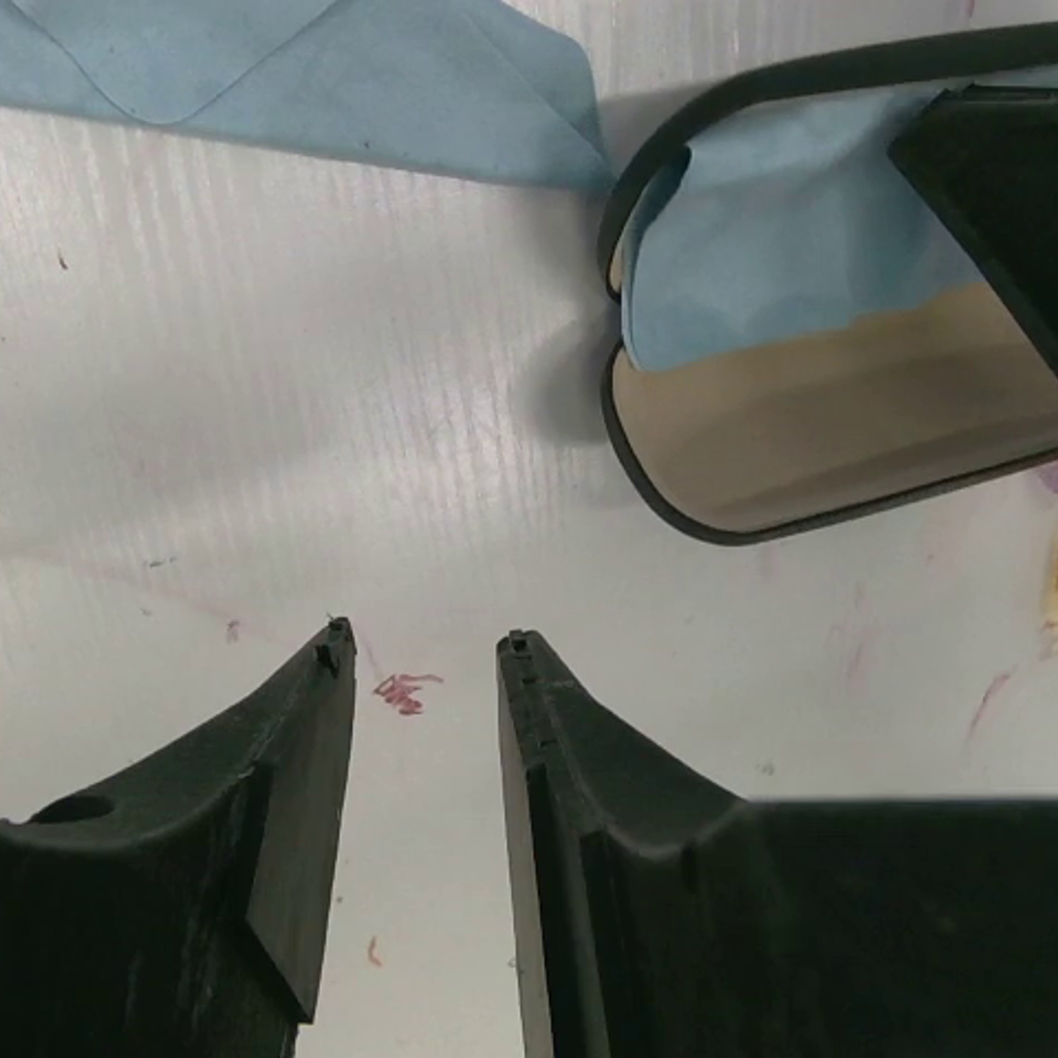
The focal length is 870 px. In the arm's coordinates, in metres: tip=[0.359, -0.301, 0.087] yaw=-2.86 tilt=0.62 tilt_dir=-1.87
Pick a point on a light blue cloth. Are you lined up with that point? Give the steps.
Light blue cloth: at (787, 232)
Spot straight below the gripper: (340, 525)
Offset right in the picture: about 0.100 m
Offset up in the picture: about 0.066 m
Picture right, in the arm's axes = (cos(yaw), sin(yaw)) = (cos(-2.86), sin(-2.86)) = (-0.961, -0.278)
Picture up, in the arm's axes = (-sin(yaw), cos(yaw)) = (0.278, -0.961)
Move = offset right * picture right + offset up * picture up = 0.100 * (-0.961, -0.278) + 0.066 * (0.278, -0.961) = (-0.078, -0.091) m
Goal = tip + move = (0.359, -0.301) + (-0.078, -0.091) = (0.281, -0.392) m
Distance to move = sqrt((-0.078)^2 + (-0.091)^2) = 0.120 m
Lined up (within 0.02 m)? 0.120 >= 0.02, so no
